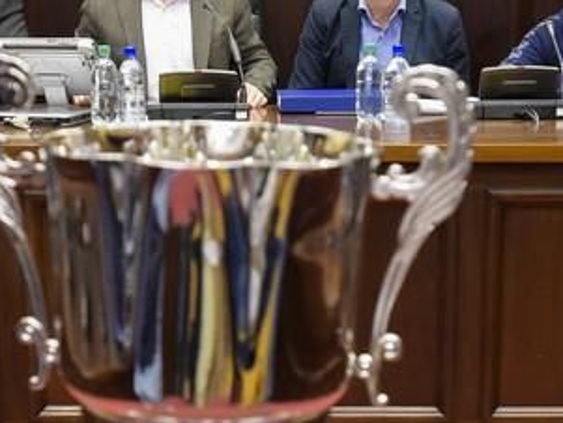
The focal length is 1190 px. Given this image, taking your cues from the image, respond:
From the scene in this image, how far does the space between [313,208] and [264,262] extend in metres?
0.04

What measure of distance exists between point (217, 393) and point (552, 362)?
1.96 m

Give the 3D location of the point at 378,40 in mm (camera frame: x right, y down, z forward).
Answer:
(293, -517, 3591)

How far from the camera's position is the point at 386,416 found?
246 centimetres

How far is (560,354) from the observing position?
2437 millimetres

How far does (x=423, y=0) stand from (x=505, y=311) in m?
1.45

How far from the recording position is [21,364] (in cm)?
238

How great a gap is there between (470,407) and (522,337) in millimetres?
178

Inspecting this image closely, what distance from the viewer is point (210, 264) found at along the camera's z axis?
0.56m

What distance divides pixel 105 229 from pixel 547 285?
6.36 feet

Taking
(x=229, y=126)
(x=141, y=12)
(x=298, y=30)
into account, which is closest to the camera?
(x=229, y=126)

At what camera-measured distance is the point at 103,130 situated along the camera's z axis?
66 cm

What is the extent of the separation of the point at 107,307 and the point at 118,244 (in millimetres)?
34

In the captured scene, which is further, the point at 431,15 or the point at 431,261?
the point at 431,15

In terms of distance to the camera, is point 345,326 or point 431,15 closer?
point 345,326

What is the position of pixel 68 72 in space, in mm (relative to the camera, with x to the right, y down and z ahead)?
(-483, -315, 2655)

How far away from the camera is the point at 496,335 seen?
243 cm

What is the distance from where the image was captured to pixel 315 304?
0.59 m

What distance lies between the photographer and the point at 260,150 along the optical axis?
27.6 inches

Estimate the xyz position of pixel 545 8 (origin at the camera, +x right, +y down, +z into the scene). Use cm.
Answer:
(93, -72, 424)

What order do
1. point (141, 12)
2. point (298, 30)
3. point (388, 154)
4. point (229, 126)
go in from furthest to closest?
point (298, 30) → point (141, 12) → point (388, 154) → point (229, 126)

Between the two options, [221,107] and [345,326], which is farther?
[221,107]

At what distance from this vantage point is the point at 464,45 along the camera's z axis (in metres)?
3.63
